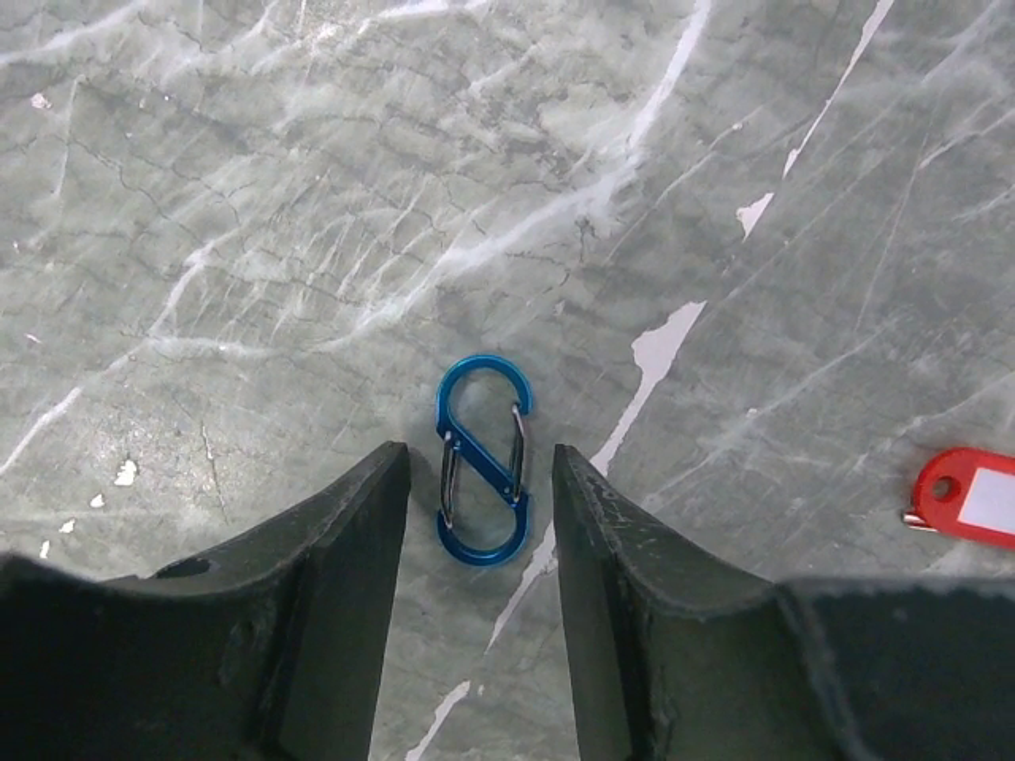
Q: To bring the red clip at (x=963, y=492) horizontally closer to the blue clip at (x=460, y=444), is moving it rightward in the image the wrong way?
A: yes
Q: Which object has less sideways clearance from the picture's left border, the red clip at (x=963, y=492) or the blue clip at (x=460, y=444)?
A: the blue clip
